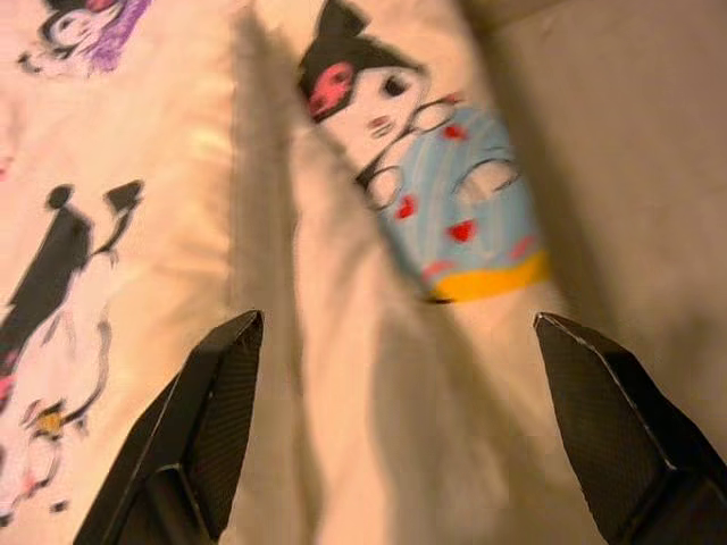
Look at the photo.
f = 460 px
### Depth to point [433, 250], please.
It's 239 mm away.

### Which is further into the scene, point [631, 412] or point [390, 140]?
point [390, 140]

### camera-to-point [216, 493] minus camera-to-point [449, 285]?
That's about -155 mm.

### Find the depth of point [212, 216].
Its depth is about 204 mm.

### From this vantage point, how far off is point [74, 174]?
Close to 349 mm.

